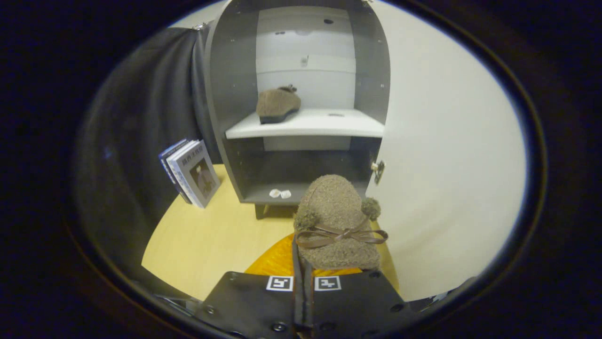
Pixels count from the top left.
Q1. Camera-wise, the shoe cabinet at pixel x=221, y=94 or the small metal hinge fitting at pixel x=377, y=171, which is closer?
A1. The shoe cabinet.

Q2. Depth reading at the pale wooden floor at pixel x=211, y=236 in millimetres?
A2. 398mm.

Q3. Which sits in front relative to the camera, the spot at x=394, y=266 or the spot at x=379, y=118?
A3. The spot at x=394, y=266.

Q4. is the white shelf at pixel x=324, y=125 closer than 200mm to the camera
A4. No.

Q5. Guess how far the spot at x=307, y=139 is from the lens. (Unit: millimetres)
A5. 578mm.

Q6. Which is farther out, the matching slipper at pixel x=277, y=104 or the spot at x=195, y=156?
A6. The spot at x=195, y=156.

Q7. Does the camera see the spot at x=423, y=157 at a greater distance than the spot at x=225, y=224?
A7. No.

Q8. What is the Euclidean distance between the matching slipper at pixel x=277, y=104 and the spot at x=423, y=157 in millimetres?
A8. 285mm.

